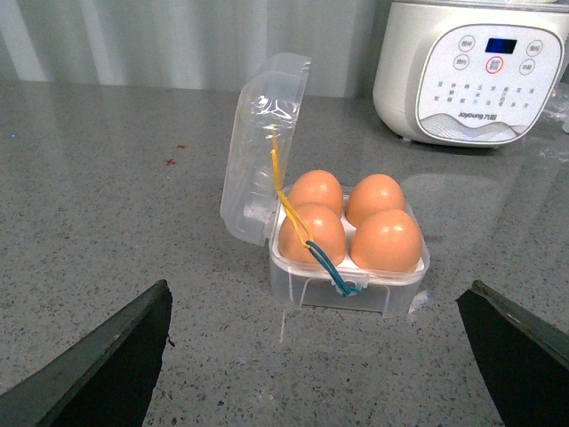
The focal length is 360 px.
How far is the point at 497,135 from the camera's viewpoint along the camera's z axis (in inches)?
17.22

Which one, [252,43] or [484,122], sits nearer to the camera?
[484,122]

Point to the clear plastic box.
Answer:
[293, 285]

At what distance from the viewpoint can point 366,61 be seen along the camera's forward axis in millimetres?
662

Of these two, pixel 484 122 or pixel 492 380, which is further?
pixel 484 122

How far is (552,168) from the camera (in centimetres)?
44.6

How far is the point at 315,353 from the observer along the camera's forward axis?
0.200 meters

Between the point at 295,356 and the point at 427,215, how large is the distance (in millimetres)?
205

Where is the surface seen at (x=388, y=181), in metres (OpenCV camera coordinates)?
(0.075, -0.027, 0.255)

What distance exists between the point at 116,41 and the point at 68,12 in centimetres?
8.6

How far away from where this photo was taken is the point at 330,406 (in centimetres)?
17.5

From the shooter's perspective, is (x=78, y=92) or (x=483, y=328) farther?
(x=78, y=92)

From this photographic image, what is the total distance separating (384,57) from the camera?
0.498 metres

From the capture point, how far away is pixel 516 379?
8.0cm

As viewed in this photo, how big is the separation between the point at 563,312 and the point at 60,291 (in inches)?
13.15

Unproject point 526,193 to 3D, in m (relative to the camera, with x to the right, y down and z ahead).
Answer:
(0.267, -0.028, 0.386)

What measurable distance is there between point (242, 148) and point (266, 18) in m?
0.551

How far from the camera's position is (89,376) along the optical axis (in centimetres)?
6.4
